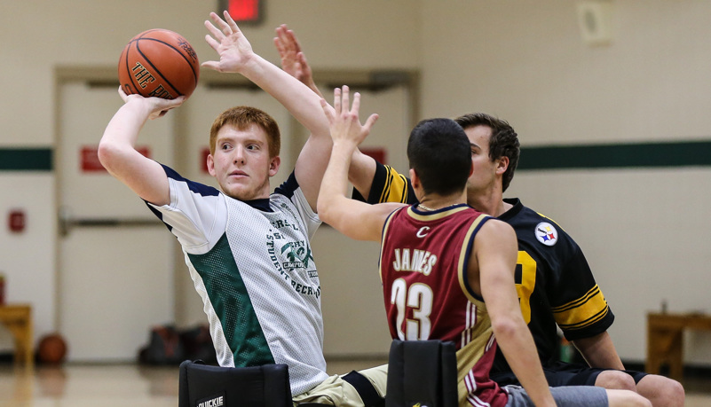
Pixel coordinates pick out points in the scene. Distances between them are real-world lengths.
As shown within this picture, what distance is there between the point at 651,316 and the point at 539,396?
37.9ft

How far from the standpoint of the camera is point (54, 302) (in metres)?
19.5

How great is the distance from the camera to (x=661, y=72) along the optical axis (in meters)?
16.4

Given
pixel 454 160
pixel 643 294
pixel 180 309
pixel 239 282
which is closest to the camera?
pixel 454 160

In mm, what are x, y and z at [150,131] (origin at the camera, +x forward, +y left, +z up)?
(19781, 2375, 833)

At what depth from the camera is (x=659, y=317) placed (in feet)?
52.0

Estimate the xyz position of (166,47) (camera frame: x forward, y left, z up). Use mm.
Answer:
(6758, 748, 618)

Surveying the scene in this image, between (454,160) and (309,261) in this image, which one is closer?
(454,160)

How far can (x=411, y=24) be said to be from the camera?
20437 millimetres

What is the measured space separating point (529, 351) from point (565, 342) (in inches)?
507

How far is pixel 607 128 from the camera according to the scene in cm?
1716

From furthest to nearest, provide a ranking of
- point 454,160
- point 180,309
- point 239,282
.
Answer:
1. point 180,309
2. point 239,282
3. point 454,160

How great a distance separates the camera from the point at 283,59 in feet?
23.0

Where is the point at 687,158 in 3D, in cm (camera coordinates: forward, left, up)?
(1625, -316, 43)

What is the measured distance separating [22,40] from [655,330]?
321 inches

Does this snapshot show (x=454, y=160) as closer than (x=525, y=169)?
Yes

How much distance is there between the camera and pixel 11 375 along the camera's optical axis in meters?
17.3

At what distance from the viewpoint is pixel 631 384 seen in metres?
6.07

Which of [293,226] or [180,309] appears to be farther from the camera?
[180,309]

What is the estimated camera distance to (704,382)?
1553cm

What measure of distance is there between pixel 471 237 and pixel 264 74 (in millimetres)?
1831

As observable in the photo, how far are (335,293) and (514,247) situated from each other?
50.2 ft

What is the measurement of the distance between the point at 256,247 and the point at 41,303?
547 inches
